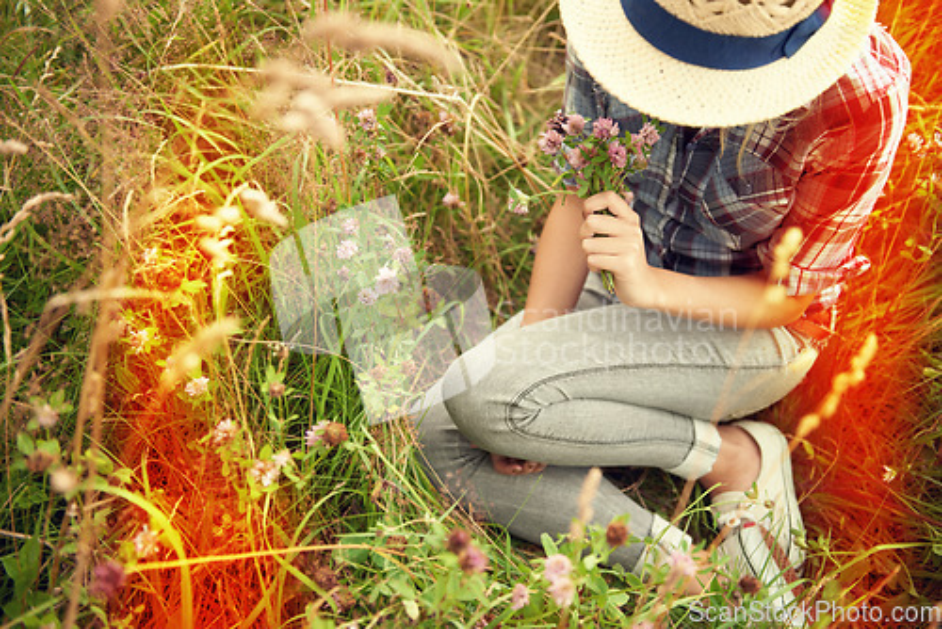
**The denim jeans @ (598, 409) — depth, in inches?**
45.0in

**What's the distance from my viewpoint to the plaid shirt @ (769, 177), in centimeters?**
103.8cm

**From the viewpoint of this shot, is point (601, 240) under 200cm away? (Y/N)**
Y

